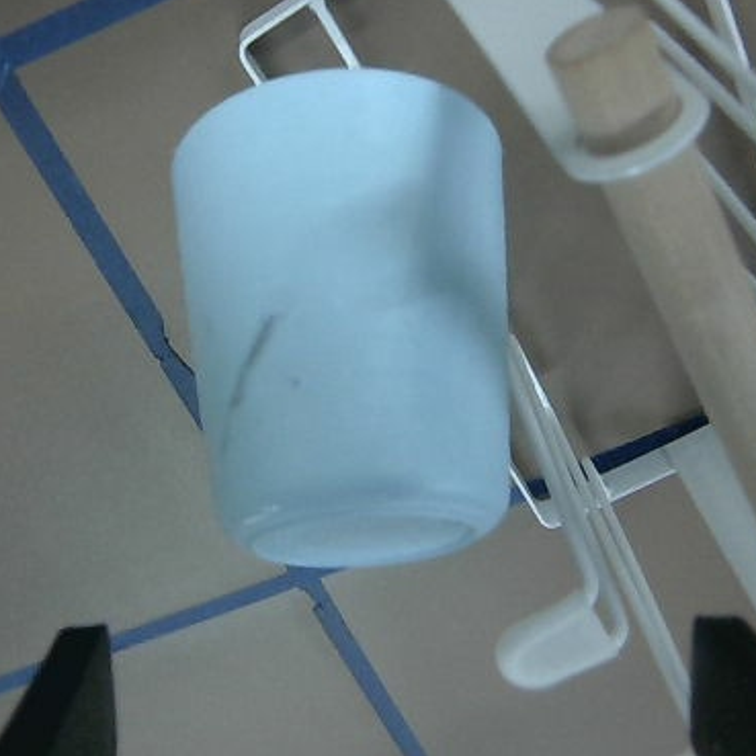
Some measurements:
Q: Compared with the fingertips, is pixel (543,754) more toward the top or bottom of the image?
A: bottom
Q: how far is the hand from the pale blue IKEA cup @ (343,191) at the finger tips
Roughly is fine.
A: roughly 76 mm
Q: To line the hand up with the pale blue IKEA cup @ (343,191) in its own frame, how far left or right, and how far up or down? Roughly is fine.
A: 9 mm left, then 75 mm up
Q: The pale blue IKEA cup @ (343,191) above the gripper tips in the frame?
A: yes
